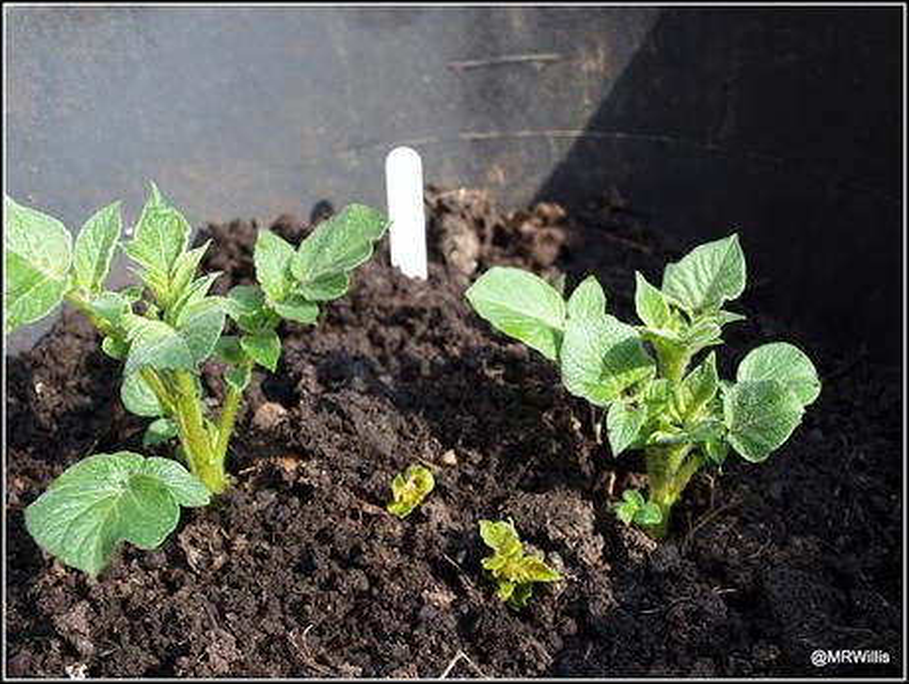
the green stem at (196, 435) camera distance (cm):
79.6
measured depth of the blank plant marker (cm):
93.0
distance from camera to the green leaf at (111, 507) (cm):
73.3
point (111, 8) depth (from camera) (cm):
93.3
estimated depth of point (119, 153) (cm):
93.7
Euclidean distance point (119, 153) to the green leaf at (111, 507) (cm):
26.3
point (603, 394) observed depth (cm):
77.7
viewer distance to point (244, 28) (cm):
96.9
